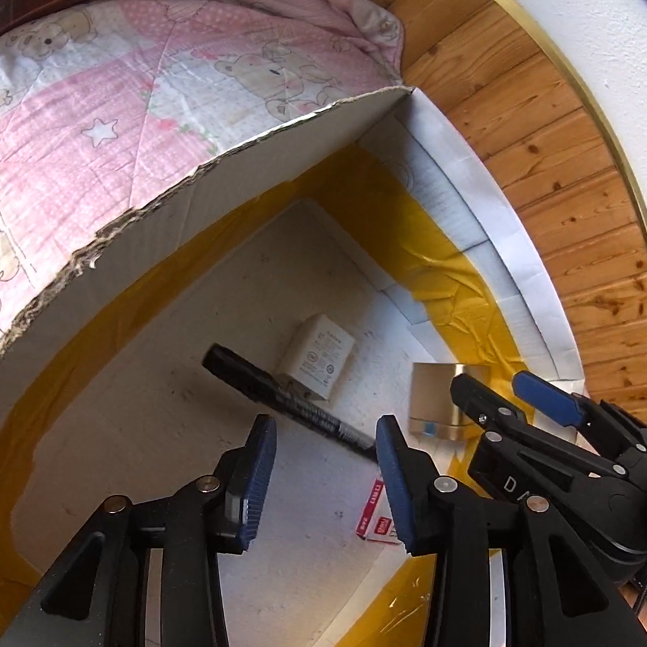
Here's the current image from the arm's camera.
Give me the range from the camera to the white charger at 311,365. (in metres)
0.175 metres
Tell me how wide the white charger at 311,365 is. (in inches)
1.3 inches
